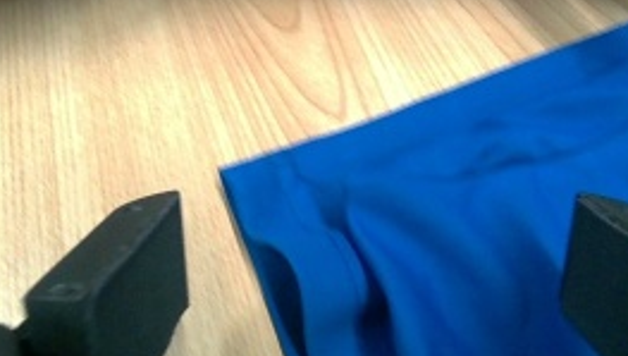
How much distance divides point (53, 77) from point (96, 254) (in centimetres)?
11.2

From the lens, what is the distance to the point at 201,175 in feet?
0.453

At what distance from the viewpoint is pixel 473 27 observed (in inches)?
6.43

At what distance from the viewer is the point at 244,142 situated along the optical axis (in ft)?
0.469

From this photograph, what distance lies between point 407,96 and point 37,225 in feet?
0.342

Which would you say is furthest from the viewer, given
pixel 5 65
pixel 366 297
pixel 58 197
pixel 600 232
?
pixel 5 65

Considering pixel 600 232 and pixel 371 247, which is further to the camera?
pixel 371 247

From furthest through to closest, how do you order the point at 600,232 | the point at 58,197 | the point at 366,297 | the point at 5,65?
the point at 5,65 > the point at 58,197 > the point at 366,297 > the point at 600,232

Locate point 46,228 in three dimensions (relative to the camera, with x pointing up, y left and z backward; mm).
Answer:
(-13, 67, -132)

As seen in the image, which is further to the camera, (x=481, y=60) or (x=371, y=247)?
(x=481, y=60)

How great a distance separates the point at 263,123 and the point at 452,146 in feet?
0.171

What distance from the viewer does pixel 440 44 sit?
0.525 feet

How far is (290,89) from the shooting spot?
6.03 inches

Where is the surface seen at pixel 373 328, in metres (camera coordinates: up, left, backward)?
(-0.032, -0.013, -0.111)

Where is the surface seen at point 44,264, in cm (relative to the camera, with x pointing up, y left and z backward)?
(-2.1, 6.5, -12.7)

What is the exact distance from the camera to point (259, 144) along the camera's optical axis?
0.142 meters

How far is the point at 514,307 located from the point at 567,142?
0.051 metres

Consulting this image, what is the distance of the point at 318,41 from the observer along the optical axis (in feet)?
0.538

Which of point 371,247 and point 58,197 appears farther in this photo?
point 58,197

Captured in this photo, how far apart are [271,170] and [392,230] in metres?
0.035

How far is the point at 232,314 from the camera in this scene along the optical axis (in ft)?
0.384

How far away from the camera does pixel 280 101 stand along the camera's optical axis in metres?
0.151
